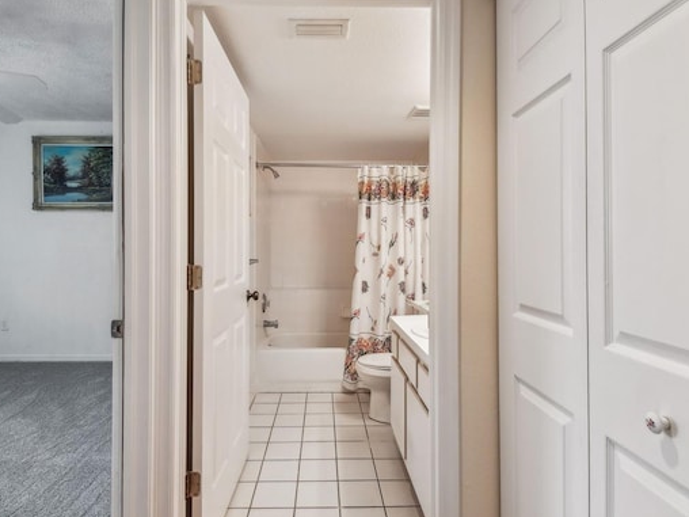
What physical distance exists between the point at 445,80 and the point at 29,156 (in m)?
3.56

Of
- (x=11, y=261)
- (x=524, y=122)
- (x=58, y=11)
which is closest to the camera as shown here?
(x=524, y=122)

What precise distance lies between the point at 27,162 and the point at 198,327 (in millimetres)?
3040

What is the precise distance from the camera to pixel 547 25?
0.96 metres

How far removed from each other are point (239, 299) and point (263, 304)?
1898mm

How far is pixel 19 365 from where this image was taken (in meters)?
2.95

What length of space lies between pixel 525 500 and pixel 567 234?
0.74 meters

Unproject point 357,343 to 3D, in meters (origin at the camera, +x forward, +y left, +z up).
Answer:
(3.13, -0.10, -0.72)

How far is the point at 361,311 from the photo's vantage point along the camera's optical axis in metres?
3.21

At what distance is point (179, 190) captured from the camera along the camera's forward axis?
1192 millimetres

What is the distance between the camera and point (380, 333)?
3.17m

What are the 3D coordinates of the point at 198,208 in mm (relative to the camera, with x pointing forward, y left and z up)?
(1274, 511, 175)

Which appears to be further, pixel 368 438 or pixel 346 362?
pixel 346 362

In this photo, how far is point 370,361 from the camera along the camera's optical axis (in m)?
2.67

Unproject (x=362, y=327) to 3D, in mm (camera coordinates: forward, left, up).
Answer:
(3180, -148, -590)

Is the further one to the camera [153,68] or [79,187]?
[79,187]

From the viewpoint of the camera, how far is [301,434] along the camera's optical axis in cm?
239

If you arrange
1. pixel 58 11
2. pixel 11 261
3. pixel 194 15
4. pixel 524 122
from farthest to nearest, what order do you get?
1. pixel 11 261
2. pixel 58 11
3. pixel 194 15
4. pixel 524 122

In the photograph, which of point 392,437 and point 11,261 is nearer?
point 392,437

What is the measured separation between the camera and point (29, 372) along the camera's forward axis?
2819 millimetres

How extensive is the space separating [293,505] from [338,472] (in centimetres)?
34

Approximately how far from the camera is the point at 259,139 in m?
3.22

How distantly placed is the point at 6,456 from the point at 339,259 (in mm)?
3112
